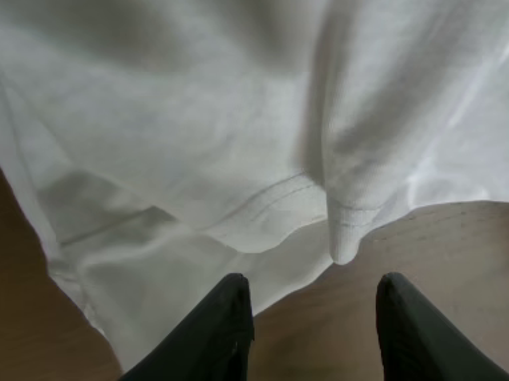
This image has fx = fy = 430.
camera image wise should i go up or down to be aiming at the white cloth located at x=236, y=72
up
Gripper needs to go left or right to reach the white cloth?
left
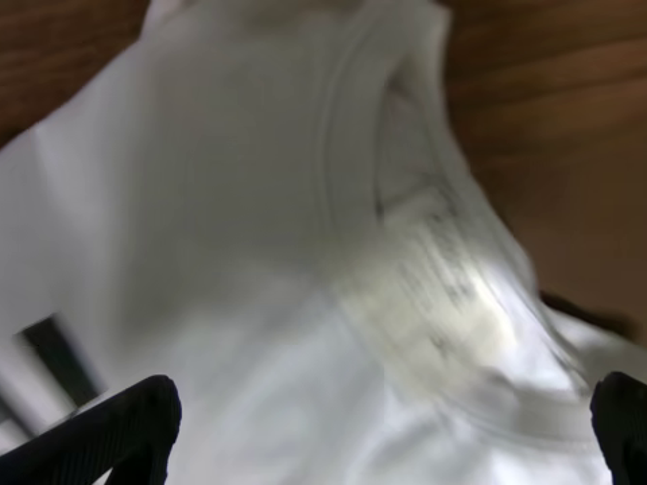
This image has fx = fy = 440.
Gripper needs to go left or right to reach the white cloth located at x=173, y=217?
left
